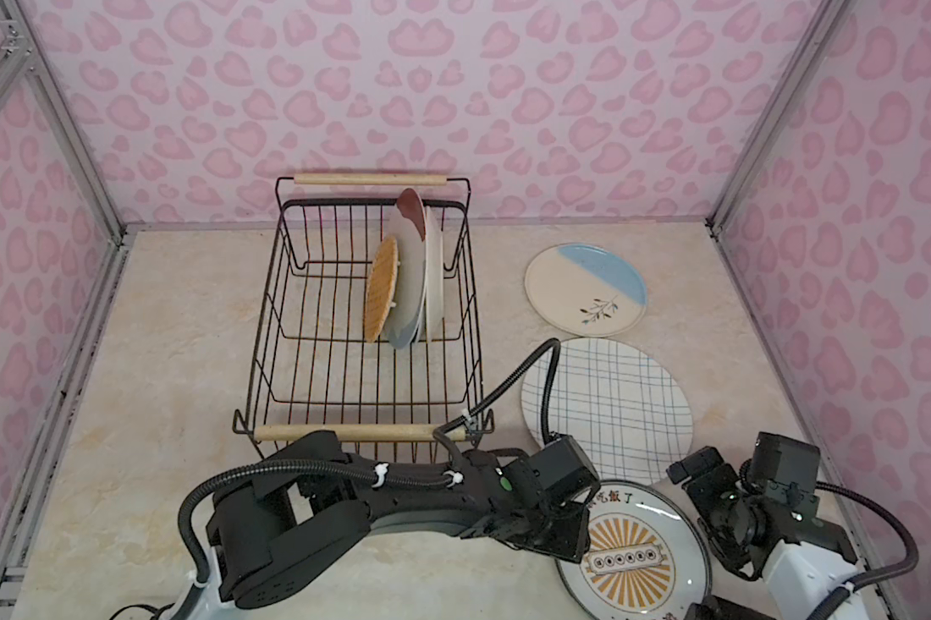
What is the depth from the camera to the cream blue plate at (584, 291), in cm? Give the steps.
Edge pixels: (526, 268), (641, 314)
Physical span ≈ 21.1 cm
Apparent span = sqrt((641 - 526)^2 + (314 - 268)^2) = 124 px
Focal length ≈ 630 px
Depth = focal length * physical span / apparent span = 630 * 21.1 / 124 = 107.2 cm
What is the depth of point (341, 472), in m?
0.520
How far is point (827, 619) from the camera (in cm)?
50.0
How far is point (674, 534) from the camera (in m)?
0.847
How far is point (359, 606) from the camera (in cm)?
80.6
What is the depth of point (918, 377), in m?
0.826
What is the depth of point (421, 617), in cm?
80.0
